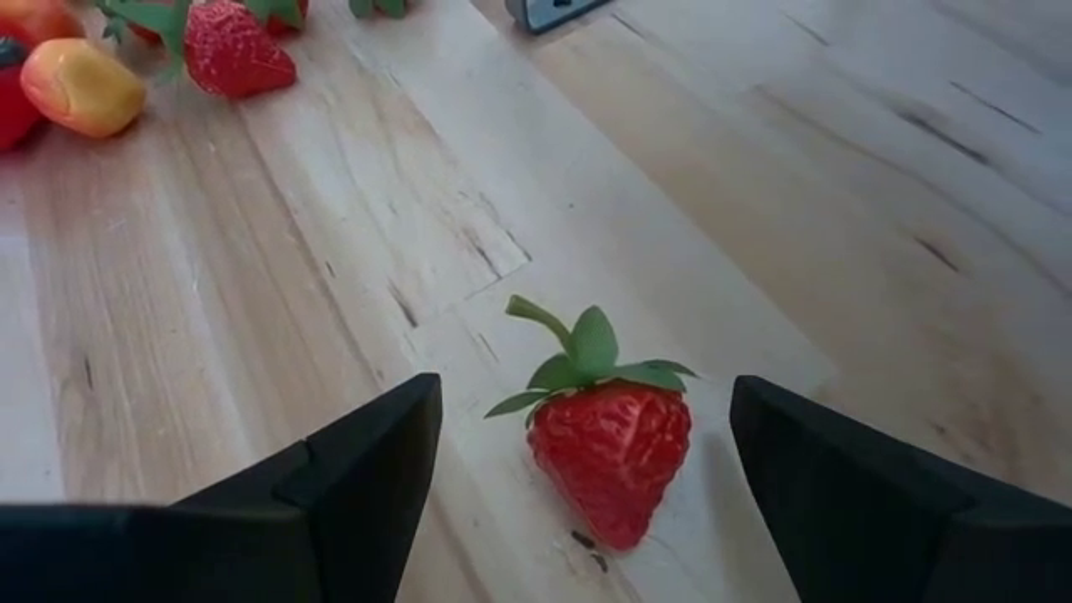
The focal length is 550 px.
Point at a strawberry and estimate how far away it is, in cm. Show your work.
Position in the image: (240, 66)
Edges: (187, 59), (271, 38)
Span in the image = sqrt((271 - 187)**2 + (59 - 38)**2) = 87 px
Real span ~ 2.9 cm
Depth = focal length * real span / span in the image = 550 * 2.9 / 87 = 18.3 cm
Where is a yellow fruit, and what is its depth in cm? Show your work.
Position in the image: (79, 86)
Edges: (59, 123), (106, 52)
Span in the image = sqrt((106 - 59)**2 + (123 - 52)**2) = 85 px
Real span ~ 2.9 cm
Depth = focal length * real span / span in the image = 550 * 2.9 / 85 = 18.8 cm
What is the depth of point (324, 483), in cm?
6.3
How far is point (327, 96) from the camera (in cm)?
19.8
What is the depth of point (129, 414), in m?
0.142
